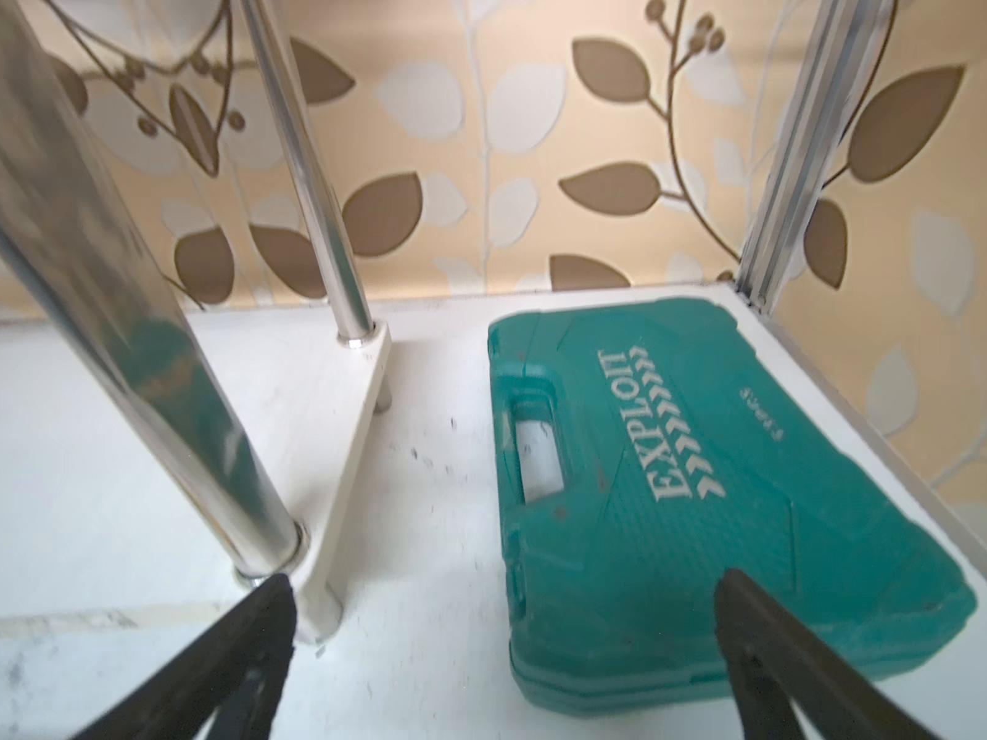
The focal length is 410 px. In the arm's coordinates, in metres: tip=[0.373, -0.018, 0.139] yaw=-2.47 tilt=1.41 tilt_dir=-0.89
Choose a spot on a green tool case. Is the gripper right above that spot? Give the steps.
Green tool case: at (694, 479)
Where the gripper would land: (510, 720)
Error right in the picture ≈ 0.092 m
Error up in the picture ≈ 0.087 m
Picture right, in the arm's axes = (cos(yaw), sin(yaw)) = (cos(-2.47), sin(-2.47)) = (-0.783, -0.622)
Picture up, in the arm's axes = (-sin(yaw), cos(yaw)) = (0.622, -0.783)
Move = error right × picture right + error up × picture up = 0.092 × (-0.783, -0.622) + 0.087 × (0.622, -0.783) = (-0.018, -0.125) m
Goal = tip + move = (0.373, -0.018) + (-0.018, -0.125) = (0.355, -0.143) m
Distance to move = √((-0.018)² + (-0.125)²) = 0.126 m
Lined up (within 0.02 m)? 0.126 ≥ 0.02, so no
